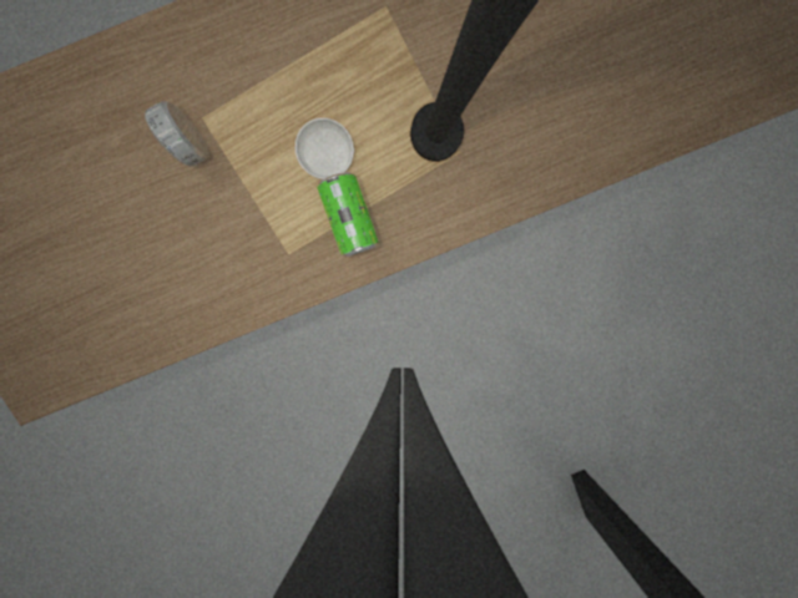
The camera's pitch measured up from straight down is 9 degrees.
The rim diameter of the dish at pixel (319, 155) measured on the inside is 8.9 cm.
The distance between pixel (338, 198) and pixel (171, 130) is 24.3 cm.
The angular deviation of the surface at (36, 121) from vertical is 90 degrees.
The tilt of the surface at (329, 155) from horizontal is 0 degrees.
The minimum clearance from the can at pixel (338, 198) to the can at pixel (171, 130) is 17.6 cm.
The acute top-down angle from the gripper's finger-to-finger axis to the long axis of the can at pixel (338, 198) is 71 degrees.
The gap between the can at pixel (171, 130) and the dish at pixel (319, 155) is 13.6 cm.
